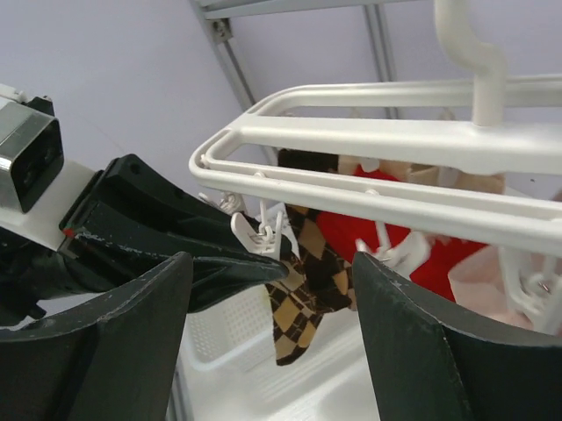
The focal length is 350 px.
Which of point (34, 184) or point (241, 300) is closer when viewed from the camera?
point (34, 184)

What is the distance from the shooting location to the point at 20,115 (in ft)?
0.544

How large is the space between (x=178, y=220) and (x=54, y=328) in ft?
0.519

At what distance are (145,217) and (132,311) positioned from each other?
0.144 meters

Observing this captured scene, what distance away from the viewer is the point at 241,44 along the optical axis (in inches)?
25.52

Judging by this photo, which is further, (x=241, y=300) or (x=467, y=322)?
(x=241, y=300)

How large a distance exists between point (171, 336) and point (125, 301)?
1.37 inches

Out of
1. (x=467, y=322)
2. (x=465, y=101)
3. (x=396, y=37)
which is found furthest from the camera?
(x=396, y=37)

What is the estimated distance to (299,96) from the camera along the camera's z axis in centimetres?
27.6

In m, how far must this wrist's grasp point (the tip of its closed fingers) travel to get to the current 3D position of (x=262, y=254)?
0.074

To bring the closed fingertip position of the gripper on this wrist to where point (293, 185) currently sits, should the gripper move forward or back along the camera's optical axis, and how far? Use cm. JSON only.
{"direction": "forward", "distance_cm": 4.3}

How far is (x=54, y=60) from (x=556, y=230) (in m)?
0.691

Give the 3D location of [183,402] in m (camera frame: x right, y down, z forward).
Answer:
(-0.158, 0.313, 0.582)

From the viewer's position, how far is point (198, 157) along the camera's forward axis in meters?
0.241

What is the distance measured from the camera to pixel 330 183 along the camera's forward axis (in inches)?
7.35

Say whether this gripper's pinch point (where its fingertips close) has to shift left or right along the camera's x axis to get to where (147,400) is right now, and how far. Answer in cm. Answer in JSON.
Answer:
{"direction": "left", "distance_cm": 3.4}

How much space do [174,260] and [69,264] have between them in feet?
0.349

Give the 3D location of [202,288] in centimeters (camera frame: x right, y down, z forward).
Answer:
(-5.0, 4.7, 23.0)

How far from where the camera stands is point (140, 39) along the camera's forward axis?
1.942 ft

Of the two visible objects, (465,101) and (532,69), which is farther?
(532,69)

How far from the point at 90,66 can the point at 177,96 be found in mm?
152

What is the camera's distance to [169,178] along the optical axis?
731mm

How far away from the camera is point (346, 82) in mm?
775

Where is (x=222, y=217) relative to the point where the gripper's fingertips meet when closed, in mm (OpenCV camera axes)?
(-33, -19, 83)

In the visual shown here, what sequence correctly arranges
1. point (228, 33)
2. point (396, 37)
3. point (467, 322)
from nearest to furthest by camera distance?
point (467, 322) < point (228, 33) < point (396, 37)

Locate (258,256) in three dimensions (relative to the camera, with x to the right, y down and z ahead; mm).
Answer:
(-12, 25, 220)

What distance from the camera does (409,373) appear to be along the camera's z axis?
0.290 feet
